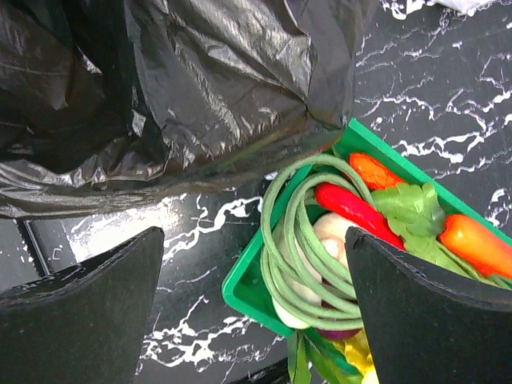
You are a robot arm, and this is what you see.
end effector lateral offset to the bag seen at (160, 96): Left: 34 millimetres.
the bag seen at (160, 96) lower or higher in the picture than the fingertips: Higher.
